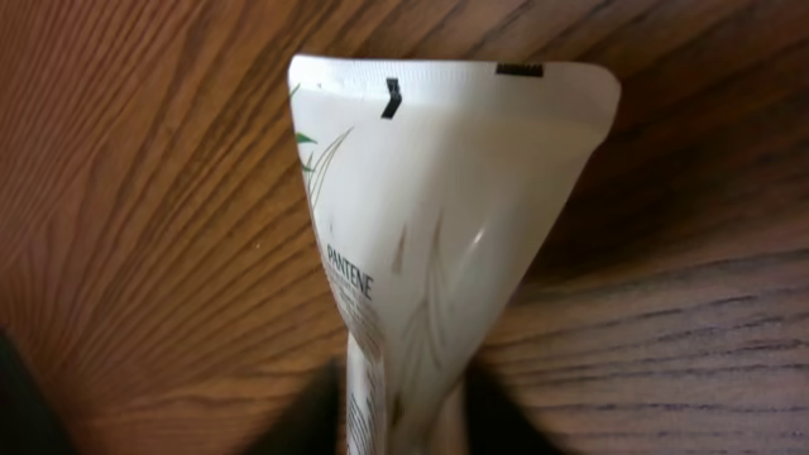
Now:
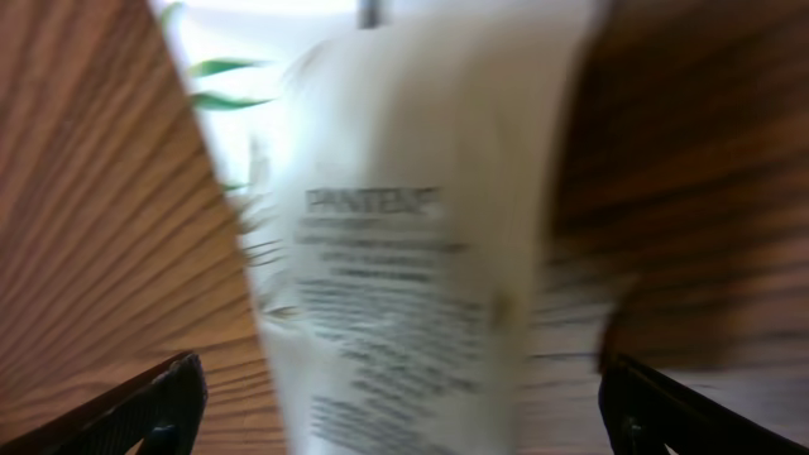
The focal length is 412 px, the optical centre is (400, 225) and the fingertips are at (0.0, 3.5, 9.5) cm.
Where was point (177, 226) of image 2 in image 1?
[285, 260]
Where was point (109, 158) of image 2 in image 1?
[228, 196]
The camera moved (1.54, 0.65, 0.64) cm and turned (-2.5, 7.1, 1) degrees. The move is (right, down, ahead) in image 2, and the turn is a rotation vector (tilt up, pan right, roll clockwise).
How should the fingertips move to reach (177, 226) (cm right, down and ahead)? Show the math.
In image 1: (285, 260)
Lens distortion: small
Without the rotation = (285, 260) rotated by (2.5, -7.1, -1) degrees = (229, 246)
Parallax in x = 229 − 177 = 52 px
Pixels from centre = 229 − 400 = -171 px
Depth = (focal length × move right − pixels from centre × move ahead) ÷ parallax = (412 × 1.54 − (-171) × 0.64) ÷ 52 = (634.48 − (-109.44)) ÷ 52 = 743.92 ÷ 52 = 14.3 cm
Right of the camera = (x − centre x) × depth ÷ focal length = (177 − 400) × 14.3 ÷ 412 = -7.7 cm
Down from the camera = (y − centre y) × depth ÷ focal length = (226 − 225) × 14.3 ÷ 412 = 0.0 cm
Offset = (right, down, depth) − fingertips = (-7.7, 0.0, 14.3) − (0.0, 3.5, 9.5) = (-7.7, -3.5, 4.8) cm
If I closed now, would that point be between the fingertips? no
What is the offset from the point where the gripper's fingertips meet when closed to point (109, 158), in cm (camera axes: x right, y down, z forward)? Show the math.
In image 1: (228, 196)
Lens distortion: small
Without the rotation = (228, 196) rotated by (2.5, -7.1, -1) degrees = (163, 179)
Parallax in x = 163 − 109 = 54 px
Pixels from centre = 163 − 400 = -237 px
Depth = (focal length × move right − pixels from centre × move ahead) ÷ parallax = (412 × 1.54 − (-237) × 0.64) ÷ 54 = (634.48 − (-151.68)) ÷ 54 = 786.16 ÷ 54 = 14.6 cm
Right of the camera ≈ -10.5 cm
Down from the camera ≈ -2.4 cm
Offset = (right, down, depth) − fingertips = (-10.5, -2.4, 14.6) − (0.0, 3.5, 9.5) = (-10.5, -5.9, 5.1) cm
If I closed now, would that point be between the fingertips? no
